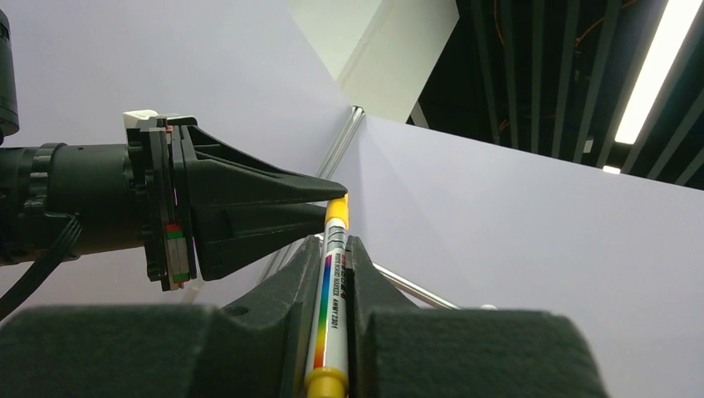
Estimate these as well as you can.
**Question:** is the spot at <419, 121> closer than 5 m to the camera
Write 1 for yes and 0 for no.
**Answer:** 1

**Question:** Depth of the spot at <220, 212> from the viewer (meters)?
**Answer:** 0.175

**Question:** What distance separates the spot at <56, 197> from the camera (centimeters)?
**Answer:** 15.7

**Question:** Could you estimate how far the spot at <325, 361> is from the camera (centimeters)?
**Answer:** 7.9

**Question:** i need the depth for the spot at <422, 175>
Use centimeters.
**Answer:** 86.8

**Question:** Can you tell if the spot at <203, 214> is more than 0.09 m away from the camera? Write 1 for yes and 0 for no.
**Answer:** 1

